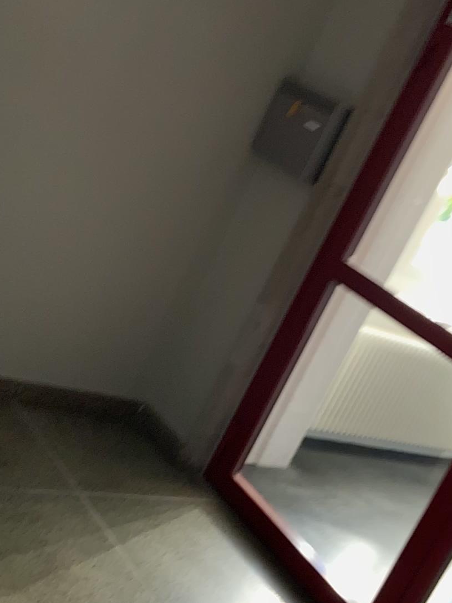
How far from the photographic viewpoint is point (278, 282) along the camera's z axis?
3.55 m

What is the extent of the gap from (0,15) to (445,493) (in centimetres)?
212

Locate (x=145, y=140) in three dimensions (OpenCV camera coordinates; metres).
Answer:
(-0.31, -0.62, 3.46)

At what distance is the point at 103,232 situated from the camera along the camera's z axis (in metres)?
3.55

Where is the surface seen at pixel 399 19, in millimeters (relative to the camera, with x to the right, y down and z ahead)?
(642, -1041, 3316)

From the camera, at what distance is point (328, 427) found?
15.1ft

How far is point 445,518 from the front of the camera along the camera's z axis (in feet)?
9.28

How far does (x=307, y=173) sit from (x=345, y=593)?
1.78m

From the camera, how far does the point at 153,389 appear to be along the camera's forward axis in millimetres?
4000

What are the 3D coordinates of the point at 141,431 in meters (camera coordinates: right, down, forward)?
(-0.37, 0.57, 3.88)

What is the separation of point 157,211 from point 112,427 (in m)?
0.93

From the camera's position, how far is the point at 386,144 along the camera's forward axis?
335cm

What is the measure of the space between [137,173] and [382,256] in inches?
49.0

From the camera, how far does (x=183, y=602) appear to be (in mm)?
2785

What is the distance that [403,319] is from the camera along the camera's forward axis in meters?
2.95

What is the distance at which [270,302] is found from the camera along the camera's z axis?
11.7 feet
